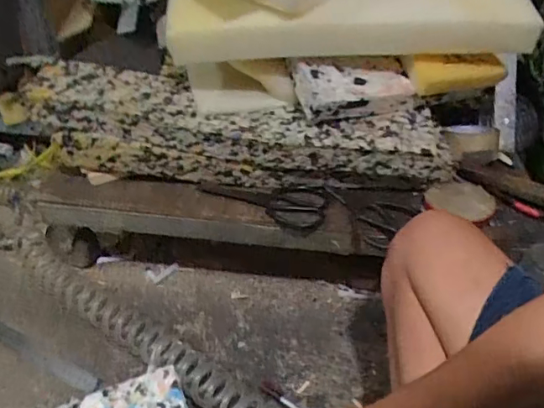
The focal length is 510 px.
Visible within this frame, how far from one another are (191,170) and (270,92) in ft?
0.595

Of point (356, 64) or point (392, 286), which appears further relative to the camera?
point (356, 64)

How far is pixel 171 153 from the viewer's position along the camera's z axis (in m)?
0.806

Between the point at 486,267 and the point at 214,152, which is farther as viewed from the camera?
the point at 214,152

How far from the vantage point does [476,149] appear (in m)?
0.880

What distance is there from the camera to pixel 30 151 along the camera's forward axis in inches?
48.93

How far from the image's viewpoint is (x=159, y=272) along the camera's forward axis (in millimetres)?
943

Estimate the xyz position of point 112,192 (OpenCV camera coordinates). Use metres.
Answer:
(-0.248, -0.018, 0.798)

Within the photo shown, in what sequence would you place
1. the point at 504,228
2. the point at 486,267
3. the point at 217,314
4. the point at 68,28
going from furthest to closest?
the point at 68,28
the point at 217,314
the point at 504,228
the point at 486,267

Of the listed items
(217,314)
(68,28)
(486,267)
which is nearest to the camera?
(486,267)

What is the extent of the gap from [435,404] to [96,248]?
771 millimetres

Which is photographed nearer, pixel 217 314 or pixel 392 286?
pixel 392 286

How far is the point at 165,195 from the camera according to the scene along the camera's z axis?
80.6cm

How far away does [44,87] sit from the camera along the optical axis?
2.602ft

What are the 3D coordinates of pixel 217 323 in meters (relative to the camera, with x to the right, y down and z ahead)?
(-0.090, 0.200, 0.854)

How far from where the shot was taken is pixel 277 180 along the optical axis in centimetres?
83.7

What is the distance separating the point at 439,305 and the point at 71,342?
1.878 ft

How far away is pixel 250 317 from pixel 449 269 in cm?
40.9

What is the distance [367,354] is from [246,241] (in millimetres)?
264

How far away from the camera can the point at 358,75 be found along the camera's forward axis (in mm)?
793

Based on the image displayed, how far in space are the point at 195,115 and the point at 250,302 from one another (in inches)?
13.18

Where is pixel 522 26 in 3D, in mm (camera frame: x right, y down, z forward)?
(528, -374, 1078)

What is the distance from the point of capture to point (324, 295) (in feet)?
2.978
